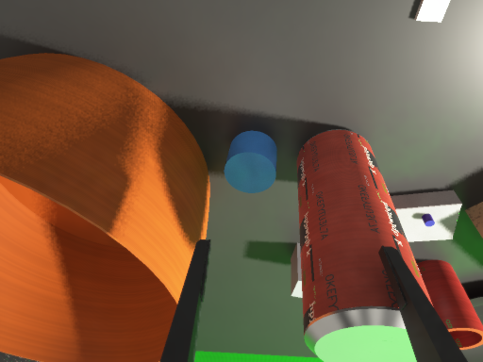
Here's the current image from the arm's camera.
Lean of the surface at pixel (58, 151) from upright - 2 deg
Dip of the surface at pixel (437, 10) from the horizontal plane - 0 deg
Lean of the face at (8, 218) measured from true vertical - 8 deg
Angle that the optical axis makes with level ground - 50 deg
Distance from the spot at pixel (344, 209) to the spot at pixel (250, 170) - 7.6 cm
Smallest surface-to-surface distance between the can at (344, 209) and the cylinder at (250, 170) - 1.5 cm
